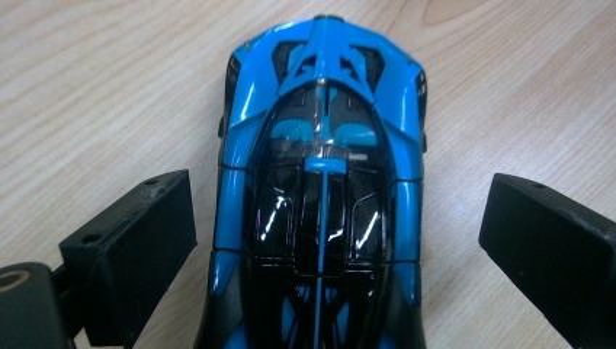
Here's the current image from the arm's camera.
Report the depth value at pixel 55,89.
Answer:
12.6cm.
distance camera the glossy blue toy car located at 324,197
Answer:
7.2cm.
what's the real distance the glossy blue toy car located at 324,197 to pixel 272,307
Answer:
2.7cm.
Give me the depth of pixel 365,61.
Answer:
8.8cm.
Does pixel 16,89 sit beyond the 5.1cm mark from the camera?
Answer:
Yes.
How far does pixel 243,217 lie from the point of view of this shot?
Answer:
7.5cm.
